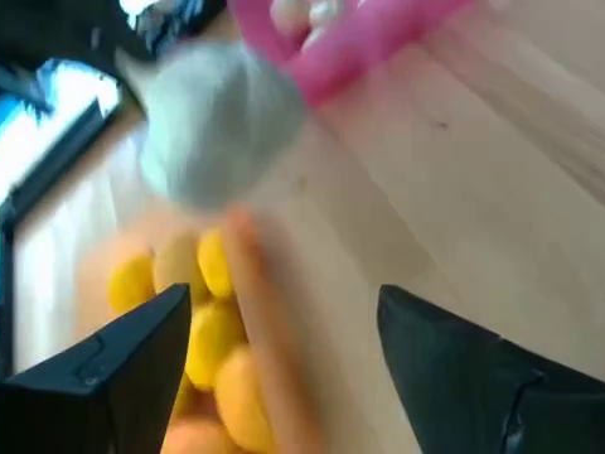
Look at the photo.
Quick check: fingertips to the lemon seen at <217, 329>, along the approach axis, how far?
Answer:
about 16.9 centimeters
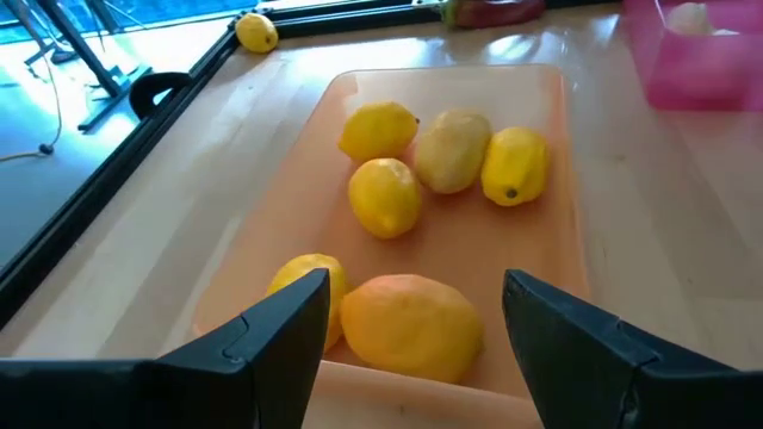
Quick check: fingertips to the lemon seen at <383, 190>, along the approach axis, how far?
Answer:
about 15.2 centimeters
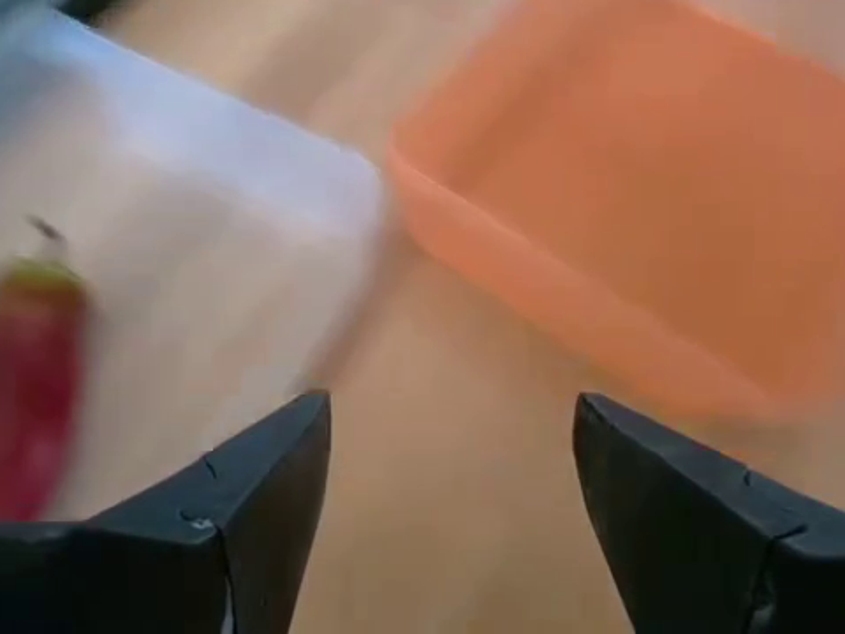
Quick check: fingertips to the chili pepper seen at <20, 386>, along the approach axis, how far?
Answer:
about 9.9 centimeters
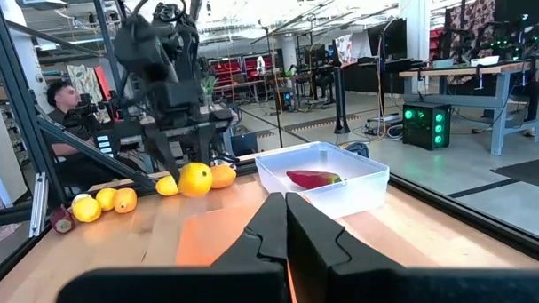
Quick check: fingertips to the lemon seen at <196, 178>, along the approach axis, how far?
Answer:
about 29.9 centimeters
